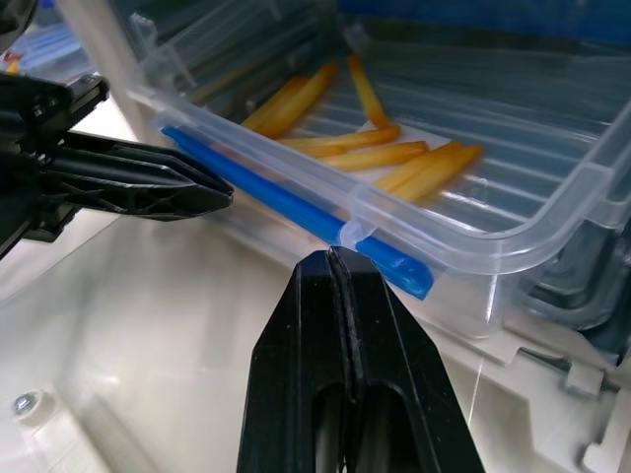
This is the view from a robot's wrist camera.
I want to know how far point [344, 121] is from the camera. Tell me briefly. Approximately 25.3 cm.
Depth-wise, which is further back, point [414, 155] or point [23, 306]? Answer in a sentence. Point [23, 306] is more distant.
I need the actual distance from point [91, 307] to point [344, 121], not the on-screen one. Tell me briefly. Roughly 20.3 cm in a straight line.
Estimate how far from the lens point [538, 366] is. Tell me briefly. Approximately 14.9 cm.
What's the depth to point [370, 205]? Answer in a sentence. I'd say 12.6 cm.
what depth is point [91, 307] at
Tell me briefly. About 24.6 cm.
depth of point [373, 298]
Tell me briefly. Around 7.1 cm.
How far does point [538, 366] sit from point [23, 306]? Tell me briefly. approx 30.3 cm
